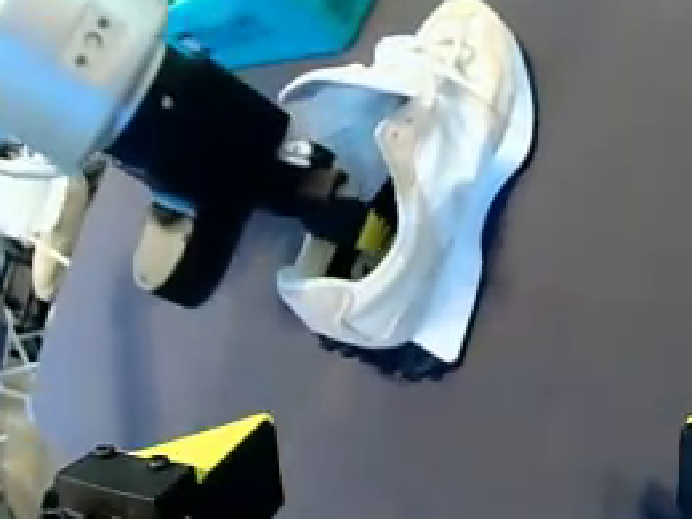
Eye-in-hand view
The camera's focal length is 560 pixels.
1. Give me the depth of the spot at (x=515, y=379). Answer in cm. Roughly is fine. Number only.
33
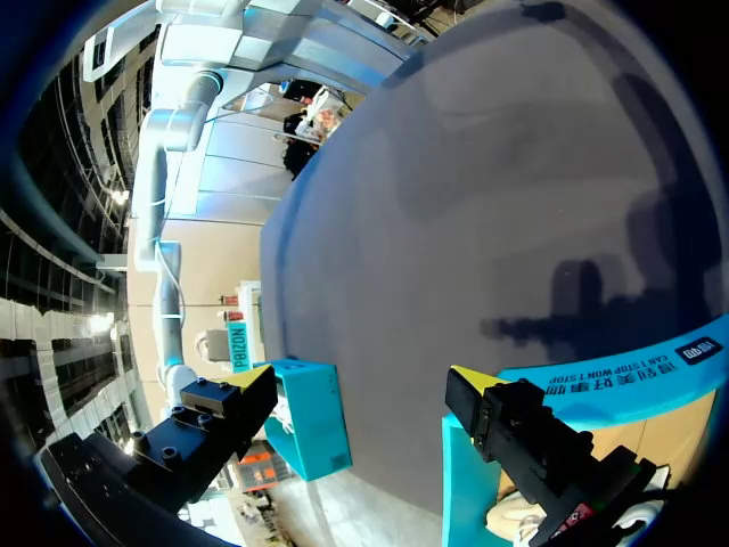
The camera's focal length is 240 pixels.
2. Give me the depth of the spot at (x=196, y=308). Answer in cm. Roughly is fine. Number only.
188
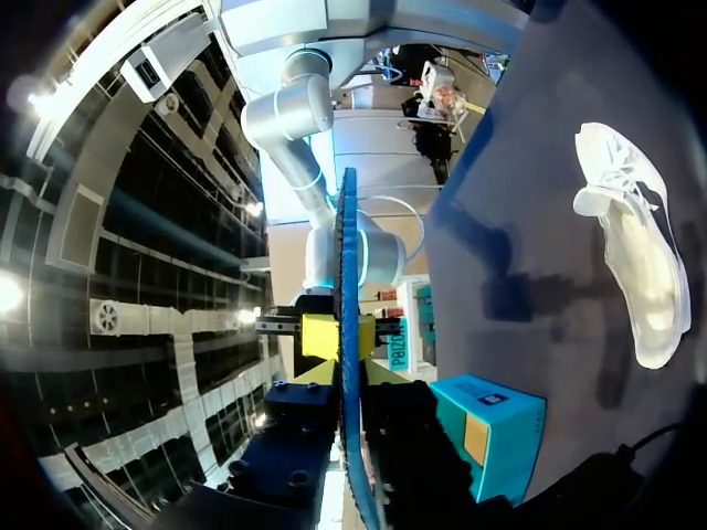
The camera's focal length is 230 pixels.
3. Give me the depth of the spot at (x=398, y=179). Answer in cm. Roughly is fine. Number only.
234
